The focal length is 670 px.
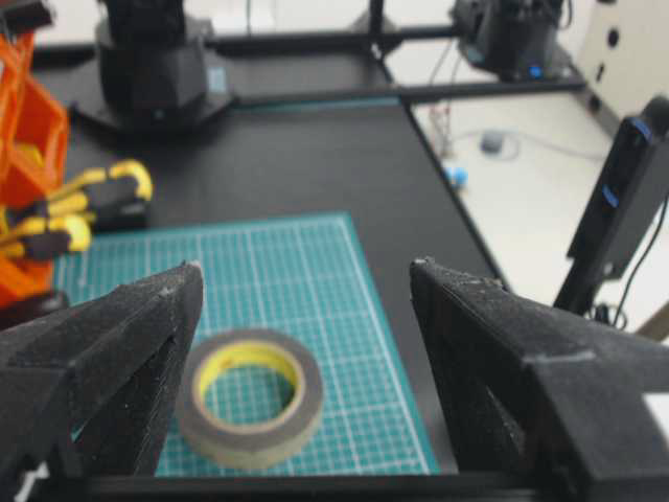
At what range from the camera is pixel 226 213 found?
700mm

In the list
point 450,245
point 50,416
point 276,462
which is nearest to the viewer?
point 50,416

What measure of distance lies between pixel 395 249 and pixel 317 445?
23.8cm

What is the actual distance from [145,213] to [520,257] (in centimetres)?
138.9

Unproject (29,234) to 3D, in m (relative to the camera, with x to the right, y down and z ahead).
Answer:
(-0.176, -0.007, 0.401)

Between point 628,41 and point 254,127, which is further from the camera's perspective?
point 628,41

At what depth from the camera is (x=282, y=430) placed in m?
0.49

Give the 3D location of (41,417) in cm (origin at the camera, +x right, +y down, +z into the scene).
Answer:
(-3.8, 2.3, 8.9)

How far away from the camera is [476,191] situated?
206.6 centimetres

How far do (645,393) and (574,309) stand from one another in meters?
0.46

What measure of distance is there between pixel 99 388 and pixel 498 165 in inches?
85.54

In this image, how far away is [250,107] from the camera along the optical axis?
33.07 inches

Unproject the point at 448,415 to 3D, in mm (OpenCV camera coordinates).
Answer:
(26, 35, 136)

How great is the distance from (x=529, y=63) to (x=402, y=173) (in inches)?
11.31

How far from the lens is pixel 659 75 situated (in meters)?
1.98

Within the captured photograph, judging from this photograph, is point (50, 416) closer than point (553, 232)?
Yes

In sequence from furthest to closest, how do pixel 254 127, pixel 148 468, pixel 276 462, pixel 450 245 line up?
1. pixel 254 127
2. pixel 450 245
3. pixel 276 462
4. pixel 148 468

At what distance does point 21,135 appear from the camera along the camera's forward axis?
507mm

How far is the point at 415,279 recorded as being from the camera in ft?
0.52

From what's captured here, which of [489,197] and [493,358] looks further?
[489,197]

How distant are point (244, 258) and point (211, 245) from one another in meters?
0.04

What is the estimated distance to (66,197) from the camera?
42.9cm

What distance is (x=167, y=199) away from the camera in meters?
0.71
